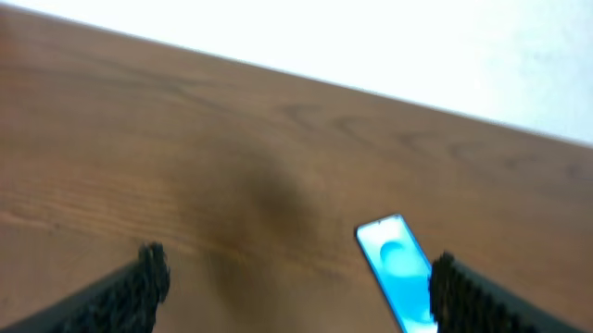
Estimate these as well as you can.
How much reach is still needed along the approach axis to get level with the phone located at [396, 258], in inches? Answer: 8.2 inches.
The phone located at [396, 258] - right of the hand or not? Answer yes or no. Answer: Yes.
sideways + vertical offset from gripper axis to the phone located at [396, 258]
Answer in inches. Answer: Right 4.7 inches / down 7.4 inches.
